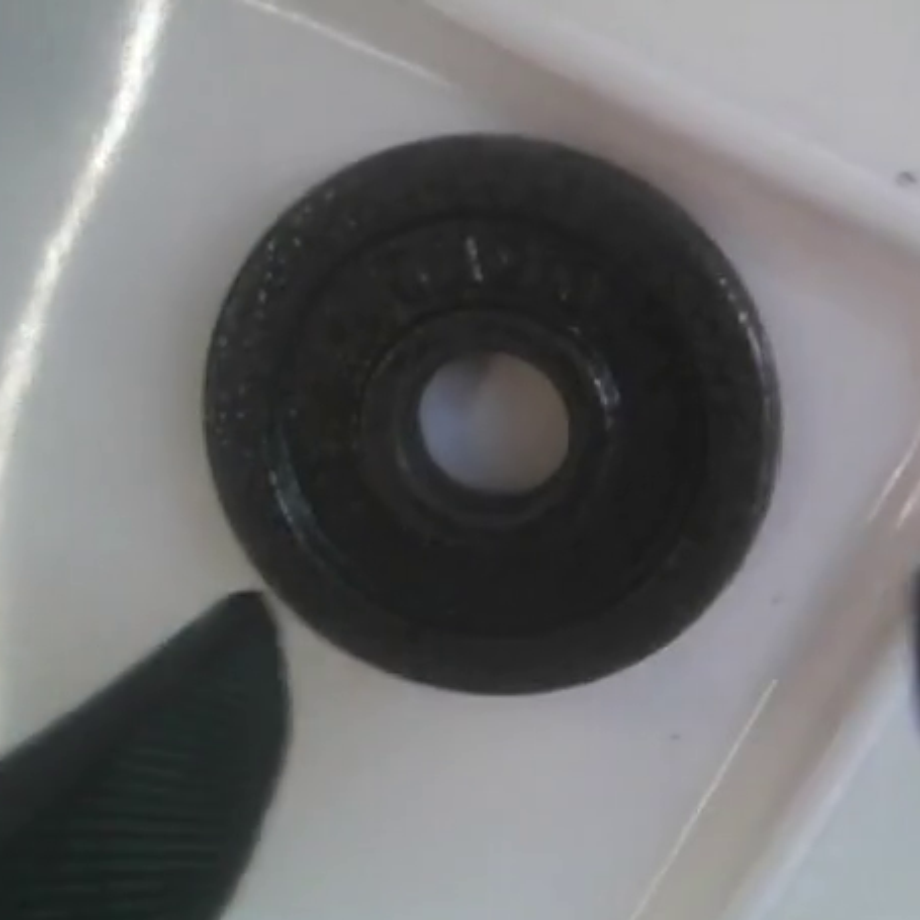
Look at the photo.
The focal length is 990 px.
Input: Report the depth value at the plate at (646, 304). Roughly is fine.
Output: Estimated at 0.15m.
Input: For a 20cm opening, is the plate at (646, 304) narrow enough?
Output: Yes
